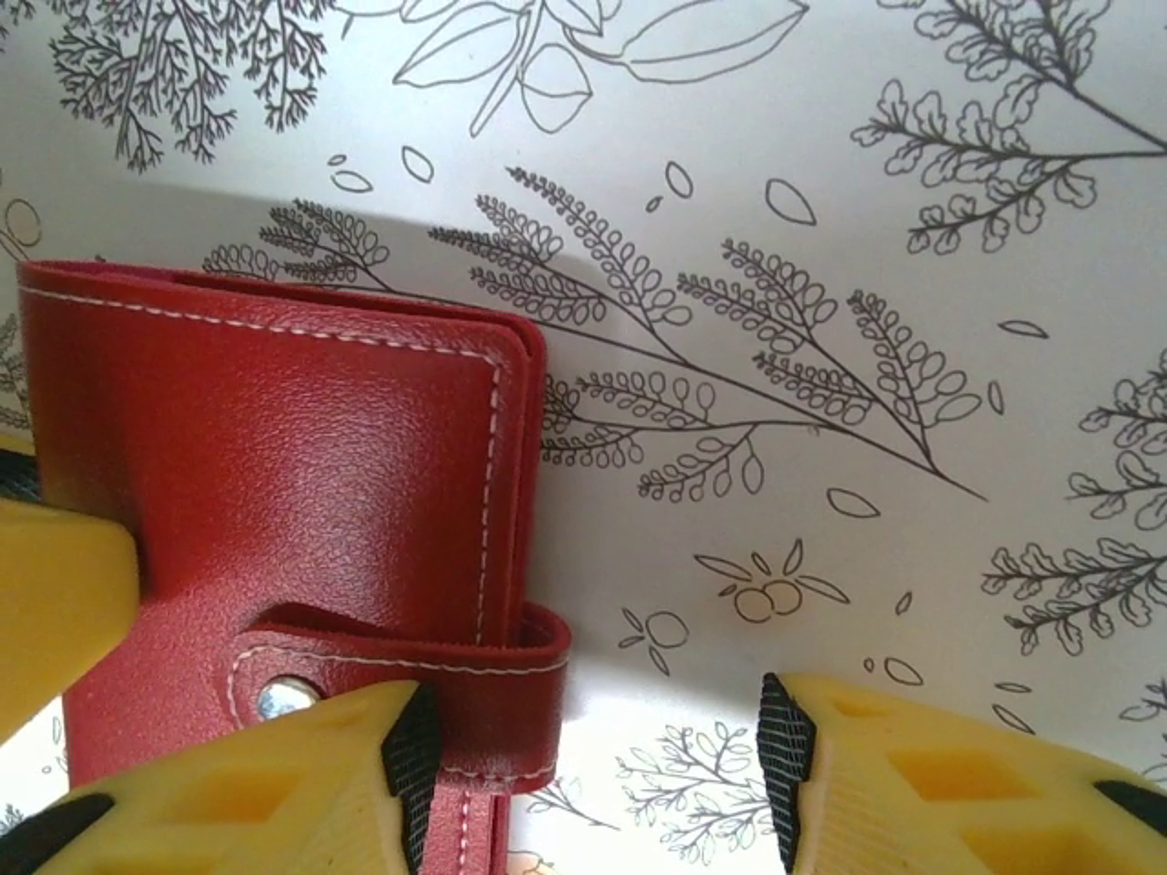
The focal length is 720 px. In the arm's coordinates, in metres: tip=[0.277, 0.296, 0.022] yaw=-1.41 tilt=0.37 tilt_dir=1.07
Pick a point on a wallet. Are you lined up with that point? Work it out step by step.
Wallet: pixel (314, 456)
Where the gripper would land: (617, 669)
Offset right in the picture ~ -0.034 m
Offset up in the picture ~ 0.034 m
Picture right, in the arm's axes = (cos(yaw), sin(yaw)) = (cos(-1.41), sin(-1.41)) = (0.160, -0.987)
Picture up, in the arm's axes = (-sin(yaw), cos(yaw)) = (0.987, 0.160)
Move = offset right * picture right + offset up * picture up = -0.034 * (0.160, -0.987) + 0.034 * (0.987, 0.160) = (0.028, 0.039) m
Goal = tip + move = (0.277, 0.296) + (0.028, 0.039) = (0.305, 0.335) m
Length of the move = sqrt(0.028**2 + 0.039**2) = 0.048 m
Lined up (within 0.02 m)? 0.048 >= 0.02, so no
